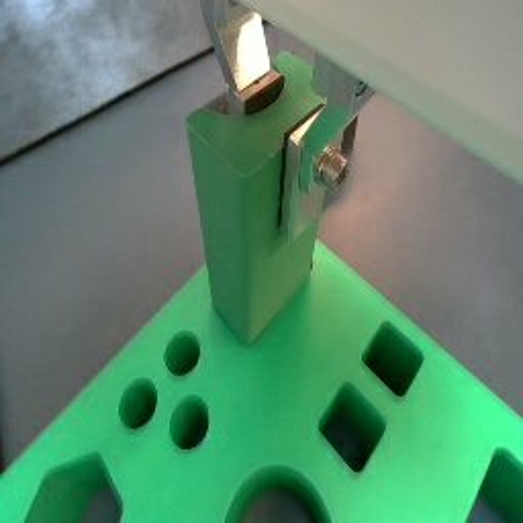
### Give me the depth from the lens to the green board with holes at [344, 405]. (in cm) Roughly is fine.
20 centimetres

